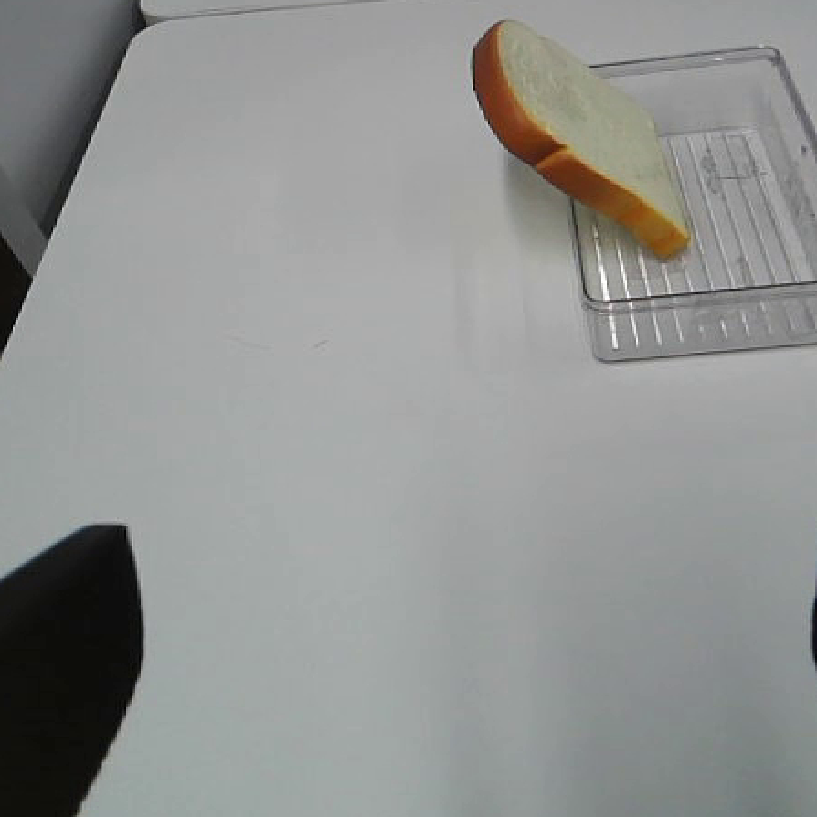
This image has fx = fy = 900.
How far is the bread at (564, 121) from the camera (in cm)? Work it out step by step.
Actual span ≈ 13.7 cm
Endpoints: (473, 55), (682, 206)
Apparent span = √((682 − 473)² + (206 − 55)²) = 258 px
Depth = focal length × actual span / apparent span = 900 × 13.7 / 258 = 47.8 cm
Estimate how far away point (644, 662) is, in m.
0.350
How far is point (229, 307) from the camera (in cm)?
49.5
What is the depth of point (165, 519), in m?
0.411
